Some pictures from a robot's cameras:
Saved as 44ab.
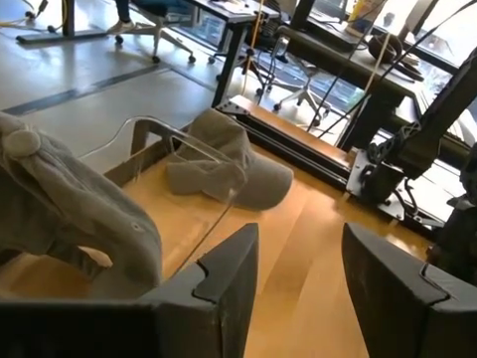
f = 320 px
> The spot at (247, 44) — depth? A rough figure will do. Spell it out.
two hundred twenty-nine centimetres
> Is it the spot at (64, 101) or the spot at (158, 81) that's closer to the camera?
the spot at (64, 101)
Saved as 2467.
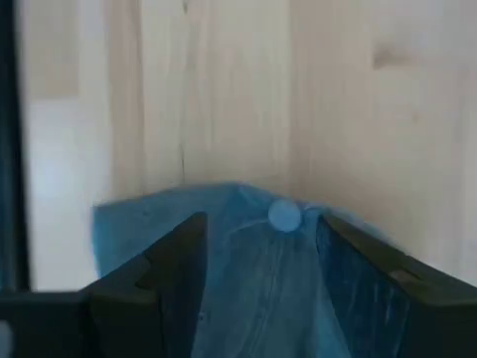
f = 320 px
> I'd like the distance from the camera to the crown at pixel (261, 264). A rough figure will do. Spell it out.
eighteen centimetres
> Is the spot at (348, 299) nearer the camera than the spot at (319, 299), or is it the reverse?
the spot at (348, 299)
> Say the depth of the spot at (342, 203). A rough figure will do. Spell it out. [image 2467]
twenty centimetres
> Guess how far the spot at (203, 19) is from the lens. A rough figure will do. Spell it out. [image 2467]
twenty-one centimetres
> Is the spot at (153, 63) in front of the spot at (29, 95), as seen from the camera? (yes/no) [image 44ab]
no
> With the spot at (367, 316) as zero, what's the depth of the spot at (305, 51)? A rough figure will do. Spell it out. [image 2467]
twelve centimetres
